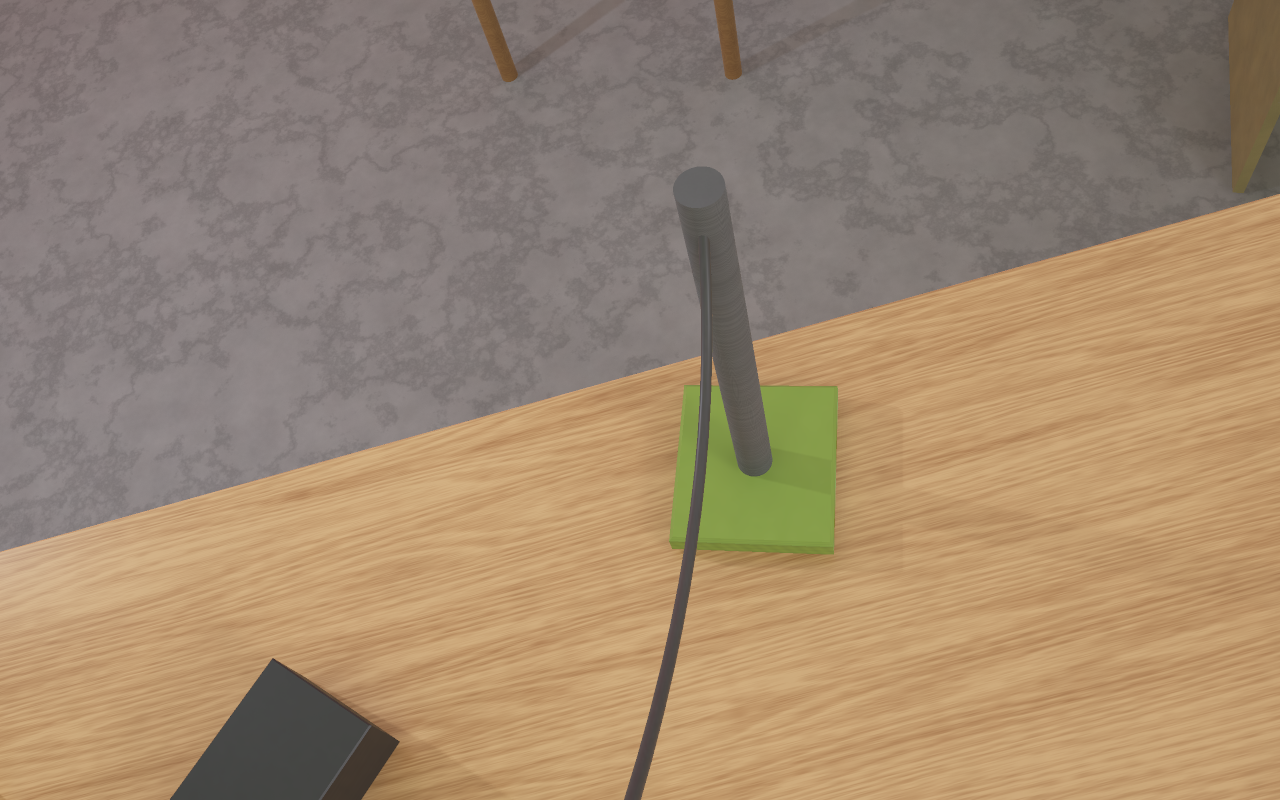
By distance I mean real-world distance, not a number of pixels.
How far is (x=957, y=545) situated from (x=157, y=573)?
45.1 centimetres

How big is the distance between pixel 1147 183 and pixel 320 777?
4.695 feet

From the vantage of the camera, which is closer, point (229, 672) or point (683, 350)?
point (229, 672)

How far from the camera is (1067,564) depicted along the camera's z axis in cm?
56.3

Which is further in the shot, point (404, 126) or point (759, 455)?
point (404, 126)

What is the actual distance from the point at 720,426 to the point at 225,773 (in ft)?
1.003

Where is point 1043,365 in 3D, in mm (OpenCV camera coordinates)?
(222, -19, 617)

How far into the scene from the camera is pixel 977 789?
20.52 inches

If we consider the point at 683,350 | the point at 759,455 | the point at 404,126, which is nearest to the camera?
the point at 759,455

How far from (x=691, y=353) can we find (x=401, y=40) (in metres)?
0.856

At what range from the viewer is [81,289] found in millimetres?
1833

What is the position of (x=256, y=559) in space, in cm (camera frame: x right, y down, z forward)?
(-22.1, 9.2, 64.6)

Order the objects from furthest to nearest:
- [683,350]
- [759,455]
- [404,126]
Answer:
[404,126] > [683,350] > [759,455]

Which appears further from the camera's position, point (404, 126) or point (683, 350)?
point (404, 126)

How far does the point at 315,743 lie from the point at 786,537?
255 millimetres

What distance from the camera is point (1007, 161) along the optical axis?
1.631 metres

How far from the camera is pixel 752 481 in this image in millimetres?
598

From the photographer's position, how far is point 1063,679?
21.16 inches

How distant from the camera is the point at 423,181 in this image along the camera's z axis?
181.3 centimetres

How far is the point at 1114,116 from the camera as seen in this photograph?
163.5cm

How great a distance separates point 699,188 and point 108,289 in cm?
167.5

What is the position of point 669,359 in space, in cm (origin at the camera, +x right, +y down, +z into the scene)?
(4.1, -5.7, 157.3)

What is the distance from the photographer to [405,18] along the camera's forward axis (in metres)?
2.005
